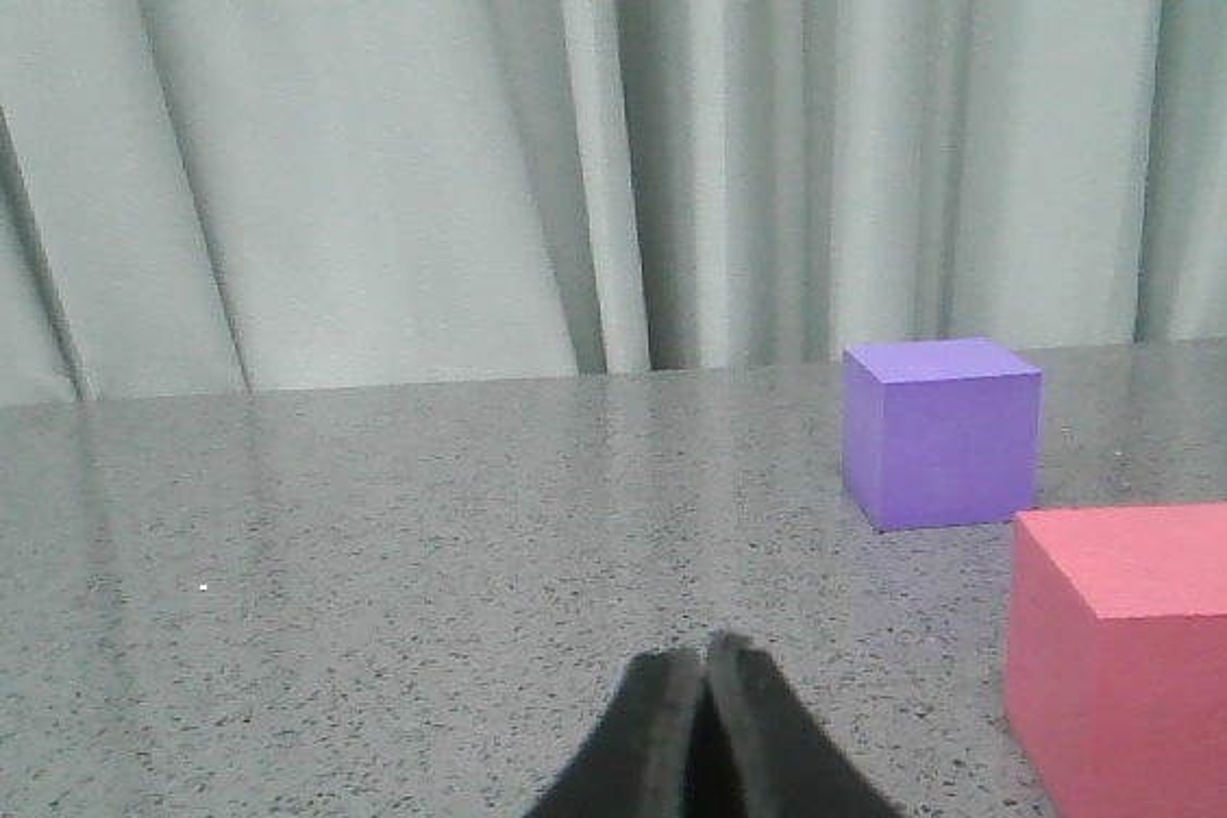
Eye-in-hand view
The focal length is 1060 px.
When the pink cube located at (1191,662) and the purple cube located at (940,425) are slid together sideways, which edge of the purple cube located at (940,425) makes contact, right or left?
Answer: right
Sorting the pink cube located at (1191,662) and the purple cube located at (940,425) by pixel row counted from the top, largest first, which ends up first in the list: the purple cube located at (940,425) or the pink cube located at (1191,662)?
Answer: the pink cube
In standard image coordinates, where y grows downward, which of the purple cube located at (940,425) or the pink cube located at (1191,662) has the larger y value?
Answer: the pink cube
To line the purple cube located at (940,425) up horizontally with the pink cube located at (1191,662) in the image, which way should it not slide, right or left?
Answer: left
